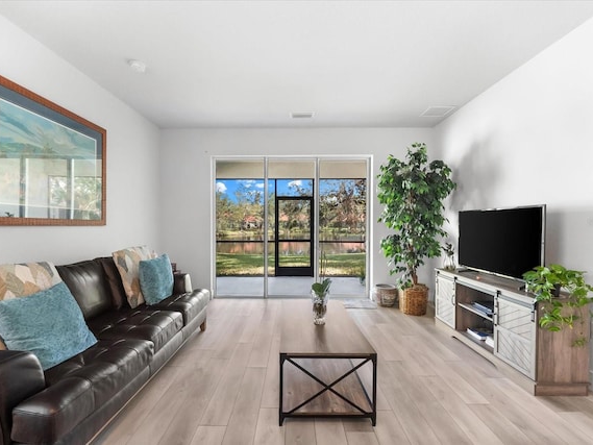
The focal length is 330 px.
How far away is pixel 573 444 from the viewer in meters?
1.90

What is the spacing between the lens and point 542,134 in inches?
117

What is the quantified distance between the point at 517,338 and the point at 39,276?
3.52m

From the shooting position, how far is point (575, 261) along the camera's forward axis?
8.55 feet

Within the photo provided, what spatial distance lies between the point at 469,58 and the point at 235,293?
14.7 ft

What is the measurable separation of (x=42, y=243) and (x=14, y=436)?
189cm

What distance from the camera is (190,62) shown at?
309cm

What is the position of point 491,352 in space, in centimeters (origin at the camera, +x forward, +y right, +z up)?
(296, 174, -117)

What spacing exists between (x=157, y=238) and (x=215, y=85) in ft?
8.69

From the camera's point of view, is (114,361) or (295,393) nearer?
(114,361)

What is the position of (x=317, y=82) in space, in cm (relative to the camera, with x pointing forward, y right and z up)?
(354, 22, 150)

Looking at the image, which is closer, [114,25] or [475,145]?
[114,25]

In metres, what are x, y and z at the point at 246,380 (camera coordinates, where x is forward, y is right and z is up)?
(2.62, -0.40, -1.26)

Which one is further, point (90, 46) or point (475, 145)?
point (475, 145)

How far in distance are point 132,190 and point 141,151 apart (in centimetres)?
61

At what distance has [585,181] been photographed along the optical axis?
2.55 metres

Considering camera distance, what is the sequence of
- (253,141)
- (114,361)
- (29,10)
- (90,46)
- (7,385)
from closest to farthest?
(7,385) < (114,361) < (29,10) < (90,46) < (253,141)

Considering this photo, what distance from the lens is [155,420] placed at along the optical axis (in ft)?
6.83

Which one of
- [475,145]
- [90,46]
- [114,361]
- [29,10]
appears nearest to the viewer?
[114,361]

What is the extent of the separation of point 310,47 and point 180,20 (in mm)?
1052

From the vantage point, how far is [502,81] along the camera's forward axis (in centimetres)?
350

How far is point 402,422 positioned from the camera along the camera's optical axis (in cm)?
209

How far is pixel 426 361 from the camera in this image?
3024 mm
